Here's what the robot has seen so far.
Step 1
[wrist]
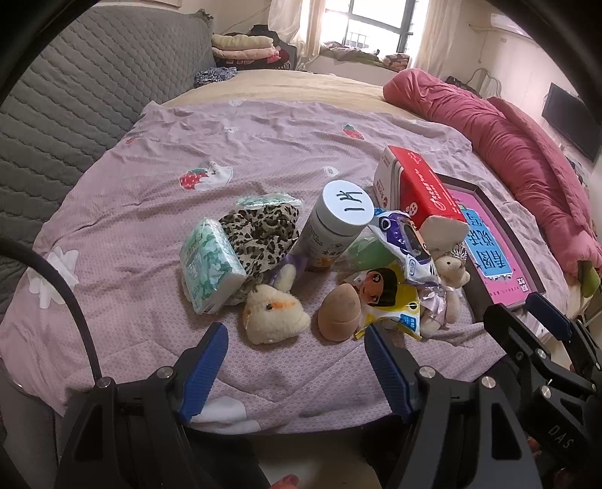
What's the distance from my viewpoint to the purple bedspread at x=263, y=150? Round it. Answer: 0.42 m.
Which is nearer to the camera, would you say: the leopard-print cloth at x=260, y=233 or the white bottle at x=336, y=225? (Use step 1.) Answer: The white bottle.
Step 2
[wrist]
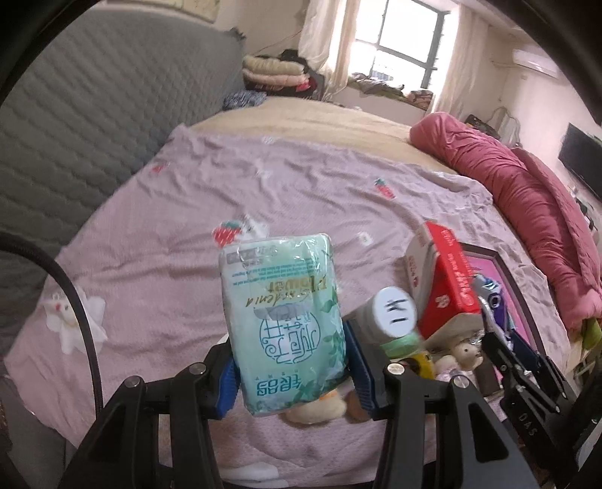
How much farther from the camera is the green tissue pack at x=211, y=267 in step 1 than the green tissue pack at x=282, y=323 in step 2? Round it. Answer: 0.08 m.
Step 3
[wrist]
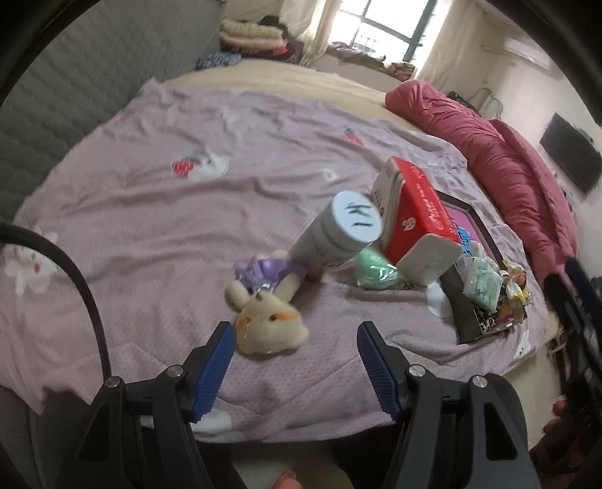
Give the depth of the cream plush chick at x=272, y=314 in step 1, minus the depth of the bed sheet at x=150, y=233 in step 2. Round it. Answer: -0.14 m.
